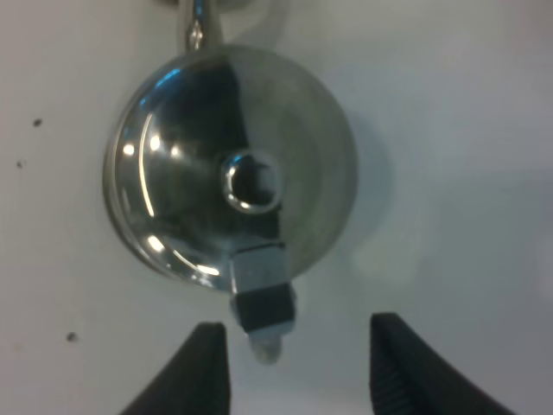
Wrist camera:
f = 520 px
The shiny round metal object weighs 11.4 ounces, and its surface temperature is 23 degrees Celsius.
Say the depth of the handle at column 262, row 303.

roughly 6.5 inches

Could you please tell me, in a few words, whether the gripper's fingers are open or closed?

They are open.

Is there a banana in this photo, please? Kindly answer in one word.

No

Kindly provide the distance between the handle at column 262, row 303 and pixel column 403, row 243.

roughly 5.4 inches

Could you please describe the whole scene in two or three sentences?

A shiny, round metal object with a knob in its centre sits on a pale surface, with a metal part extending from the top and a grey and black part at the bottom. A few small dark specks are scattered on the surface to the left. Two dark, blurry gripper fingers reach in from the bottom edge.

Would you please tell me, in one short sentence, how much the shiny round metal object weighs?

It weighs 11.4 ounces.

